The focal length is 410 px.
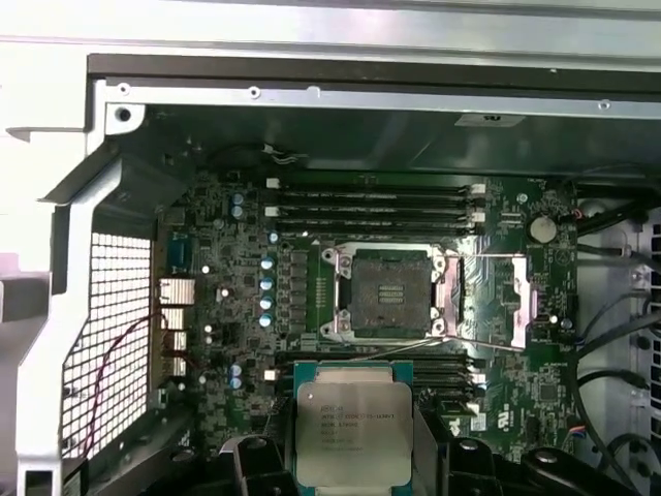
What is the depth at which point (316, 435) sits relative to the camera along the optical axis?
151 mm

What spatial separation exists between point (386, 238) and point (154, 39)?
199 millimetres

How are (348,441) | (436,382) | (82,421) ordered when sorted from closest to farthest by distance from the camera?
(348,441) < (82,421) < (436,382)

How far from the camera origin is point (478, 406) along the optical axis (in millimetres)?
284

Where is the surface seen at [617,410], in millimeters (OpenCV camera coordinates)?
(229, 125, 321)

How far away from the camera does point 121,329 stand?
22.7 centimetres

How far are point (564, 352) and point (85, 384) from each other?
12.45 inches

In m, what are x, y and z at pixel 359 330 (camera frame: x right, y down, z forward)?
(0.023, 0.057, 0.304)

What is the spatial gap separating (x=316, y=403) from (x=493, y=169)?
22.3 cm

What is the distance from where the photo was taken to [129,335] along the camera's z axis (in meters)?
0.237

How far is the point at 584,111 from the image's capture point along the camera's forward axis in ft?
0.523

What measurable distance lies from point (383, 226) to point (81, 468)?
0.227 meters

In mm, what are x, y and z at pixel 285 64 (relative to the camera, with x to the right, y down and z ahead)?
(-17, -72, 156)

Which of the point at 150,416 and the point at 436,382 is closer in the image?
the point at 150,416

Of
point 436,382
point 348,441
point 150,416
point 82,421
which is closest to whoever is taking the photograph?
point 348,441

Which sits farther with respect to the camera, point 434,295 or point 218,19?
point 434,295

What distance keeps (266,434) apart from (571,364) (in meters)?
0.262

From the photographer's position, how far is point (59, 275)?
0.169 meters

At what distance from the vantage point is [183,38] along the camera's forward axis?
6.19 inches

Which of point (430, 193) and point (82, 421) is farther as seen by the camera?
point (430, 193)

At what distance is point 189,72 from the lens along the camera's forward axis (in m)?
0.155

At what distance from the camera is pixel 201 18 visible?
0.158 metres

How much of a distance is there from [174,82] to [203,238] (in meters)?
0.162
